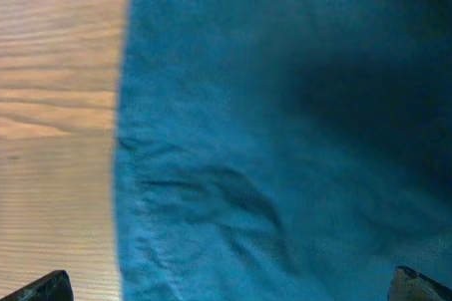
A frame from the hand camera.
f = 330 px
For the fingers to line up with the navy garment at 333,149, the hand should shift 0.069 m right.
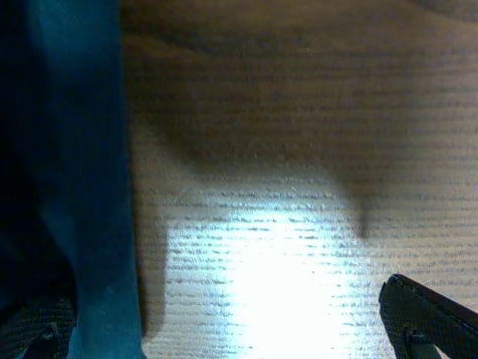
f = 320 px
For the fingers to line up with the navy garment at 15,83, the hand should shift 0.062 m left.
